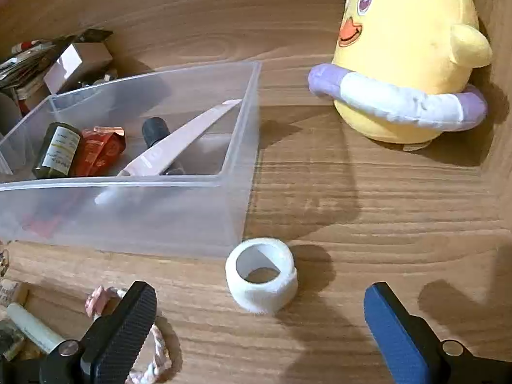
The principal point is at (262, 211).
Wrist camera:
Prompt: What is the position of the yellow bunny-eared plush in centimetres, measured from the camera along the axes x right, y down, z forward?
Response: (10.6, -12.9, 16.0)

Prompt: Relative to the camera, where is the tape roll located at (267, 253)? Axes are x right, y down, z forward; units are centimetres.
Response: (0.6, 2.6, 17.3)

